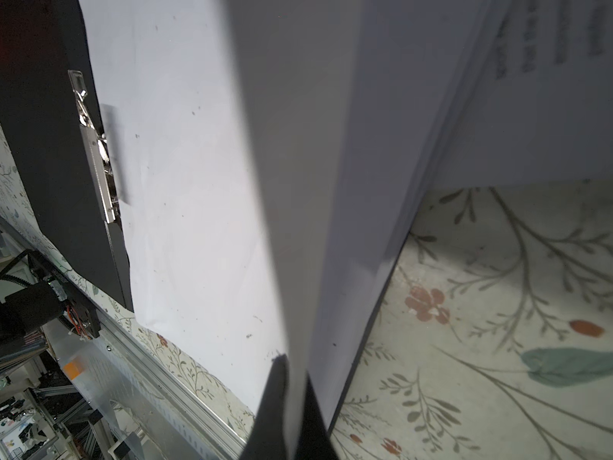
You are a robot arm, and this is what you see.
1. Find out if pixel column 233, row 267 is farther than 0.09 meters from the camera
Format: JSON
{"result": true}
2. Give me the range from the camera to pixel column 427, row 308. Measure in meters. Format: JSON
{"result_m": 0.122}
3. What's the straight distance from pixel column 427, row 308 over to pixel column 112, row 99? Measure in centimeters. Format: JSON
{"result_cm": 21.1}
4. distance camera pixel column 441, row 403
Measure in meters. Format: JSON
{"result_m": 0.137}
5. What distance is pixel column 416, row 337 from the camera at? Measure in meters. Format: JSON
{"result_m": 0.130}
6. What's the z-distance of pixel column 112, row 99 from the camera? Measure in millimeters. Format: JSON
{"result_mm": 153}
